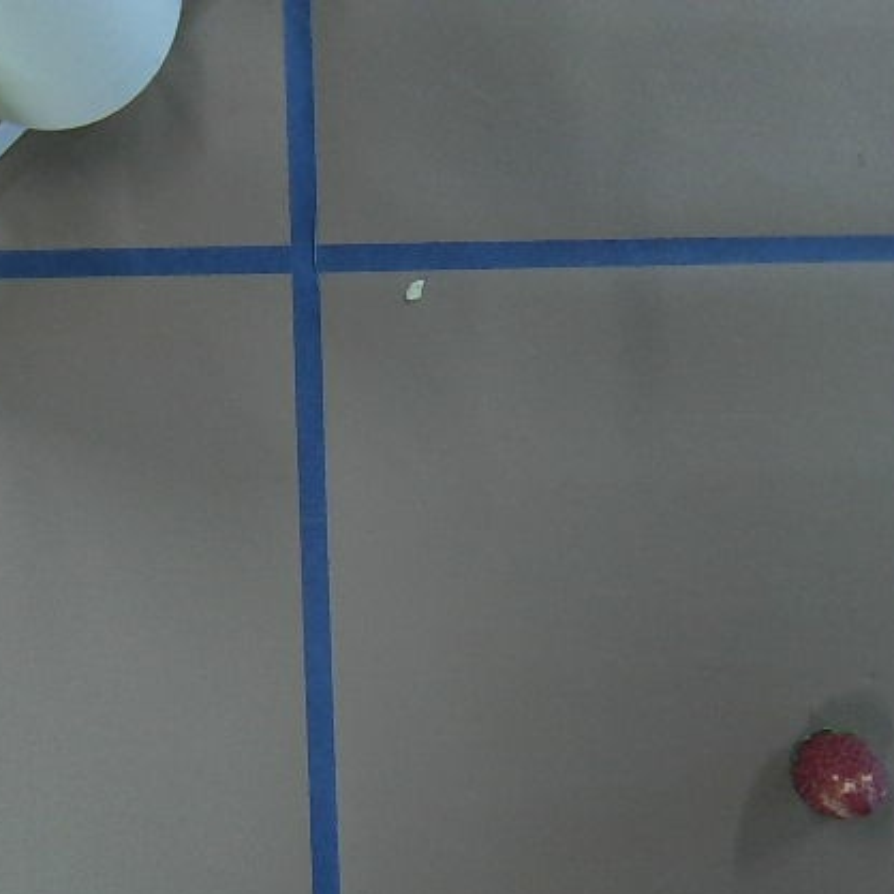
Edge to edge, the strawberry spans 2.9 cm.
As far as I can tell, the strawberry is 34.3 cm from the camera.
